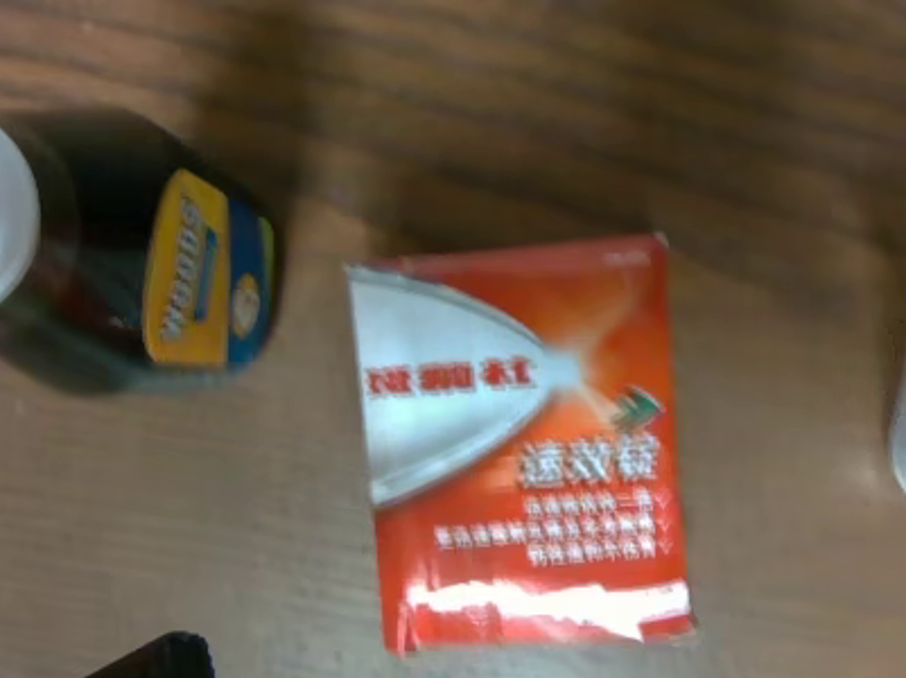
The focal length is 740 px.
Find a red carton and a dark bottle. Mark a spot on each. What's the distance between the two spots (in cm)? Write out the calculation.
Red carton: at (514, 346), depth ≈ 15.6 cm
Dark bottle: at (82, 245), depth ≈ 10.7 cm
Gap in the image plane ≈ 6.2 cm
Depth gap = 15.6 - 10.7 = 4.9 cm
Distance = √(gap in the image plane² + depth gap²) = √(6.2² + 4.9²) = 7.9 cm
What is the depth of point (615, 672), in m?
0.196
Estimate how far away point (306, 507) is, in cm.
19.1
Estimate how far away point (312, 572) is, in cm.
19.2
